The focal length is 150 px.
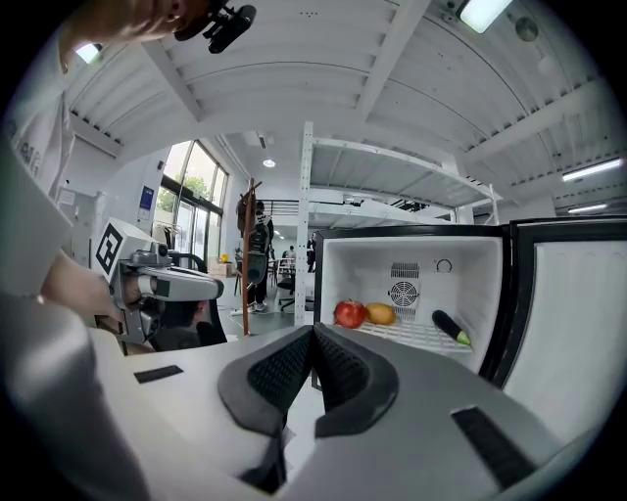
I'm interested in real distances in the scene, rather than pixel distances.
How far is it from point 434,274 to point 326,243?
346mm

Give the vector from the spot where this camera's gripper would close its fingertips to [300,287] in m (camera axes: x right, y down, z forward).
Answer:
(-0.060, 0.127, 0.606)

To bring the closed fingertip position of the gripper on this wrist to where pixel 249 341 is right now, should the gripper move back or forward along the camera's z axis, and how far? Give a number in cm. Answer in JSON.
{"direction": "back", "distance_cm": 3.4}

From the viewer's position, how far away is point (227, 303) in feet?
8.036

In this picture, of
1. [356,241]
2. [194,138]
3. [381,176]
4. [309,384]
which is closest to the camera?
[356,241]

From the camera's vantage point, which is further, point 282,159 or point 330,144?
point 282,159

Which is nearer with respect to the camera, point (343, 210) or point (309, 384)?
point (309, 384)

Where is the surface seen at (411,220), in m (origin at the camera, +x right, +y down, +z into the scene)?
(0.578, -0.177, 0.774)

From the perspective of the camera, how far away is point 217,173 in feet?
15.772

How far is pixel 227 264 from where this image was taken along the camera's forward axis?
4808 millimetres

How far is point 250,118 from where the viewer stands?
4.129ft

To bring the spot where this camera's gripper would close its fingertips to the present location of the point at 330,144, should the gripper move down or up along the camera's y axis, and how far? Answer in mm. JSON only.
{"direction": "up", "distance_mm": 665}

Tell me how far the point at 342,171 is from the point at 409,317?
1.063 meters

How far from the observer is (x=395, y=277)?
440 mm

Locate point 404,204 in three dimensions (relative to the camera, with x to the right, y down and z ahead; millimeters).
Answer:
(3086, -1563, 4510)

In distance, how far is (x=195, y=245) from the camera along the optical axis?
399.3 cm

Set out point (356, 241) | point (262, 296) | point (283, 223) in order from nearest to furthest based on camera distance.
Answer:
point (356, 241), point (262, 296), point (283, 223)

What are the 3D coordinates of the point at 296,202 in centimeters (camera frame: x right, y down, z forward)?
(-75.9, -210.6, 622.9)

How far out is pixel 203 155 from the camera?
146.66 inches

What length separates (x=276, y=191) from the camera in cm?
617.4

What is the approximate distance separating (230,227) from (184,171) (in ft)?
9.415

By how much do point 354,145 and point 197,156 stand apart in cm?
527.4

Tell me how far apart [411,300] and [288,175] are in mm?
6743

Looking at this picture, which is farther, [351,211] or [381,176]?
[381,176]

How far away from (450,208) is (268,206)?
6311mm

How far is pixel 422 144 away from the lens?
53.93 inches

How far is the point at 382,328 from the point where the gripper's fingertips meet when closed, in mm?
368
